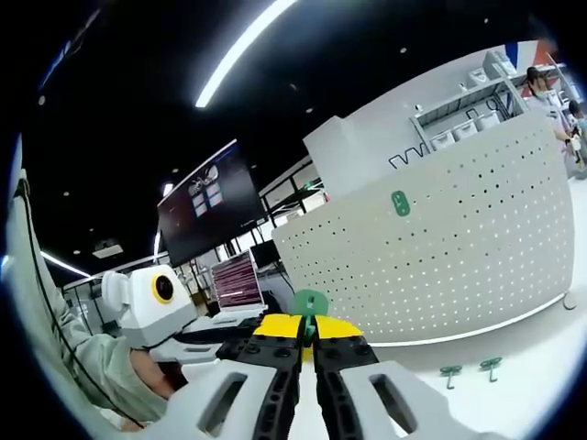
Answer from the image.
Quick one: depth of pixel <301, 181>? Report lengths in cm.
417.9
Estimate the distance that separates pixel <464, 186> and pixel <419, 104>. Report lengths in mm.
2734
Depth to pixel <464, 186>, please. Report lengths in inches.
9.0
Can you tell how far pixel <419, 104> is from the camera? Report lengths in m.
1.964
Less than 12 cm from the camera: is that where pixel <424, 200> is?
No
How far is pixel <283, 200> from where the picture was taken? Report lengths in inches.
181.3
